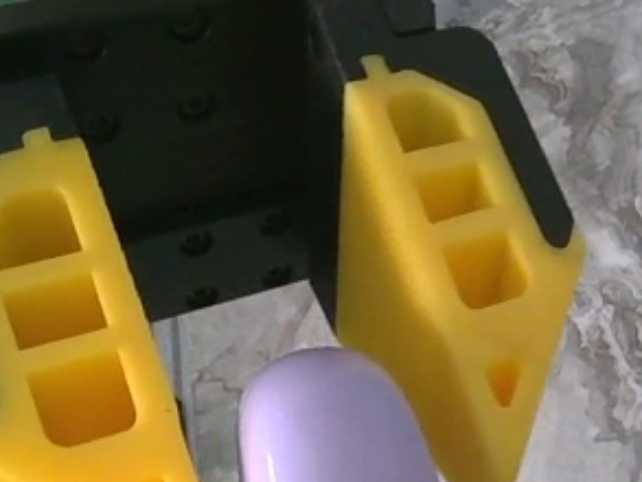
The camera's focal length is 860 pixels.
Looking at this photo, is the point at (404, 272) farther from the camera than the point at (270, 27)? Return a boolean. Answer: false
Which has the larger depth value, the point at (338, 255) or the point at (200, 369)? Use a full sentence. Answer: Comparing the point at (200, 369) and the point at (338, 255), the more distant object is the point at (200, 369).
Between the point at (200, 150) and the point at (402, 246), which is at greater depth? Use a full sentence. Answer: Of the two, the point at (200, 150) and the point at (402, 246), the farther is the point at (200, 150).
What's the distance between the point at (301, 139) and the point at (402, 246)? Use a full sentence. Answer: The direct distance between the point at (301, 139) and the point at (402, 246) works out to 4.3 centimeters.
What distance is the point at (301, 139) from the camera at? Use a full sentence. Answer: The camera sees the point at (301, 139) at a depth of 15.3 centimeters.
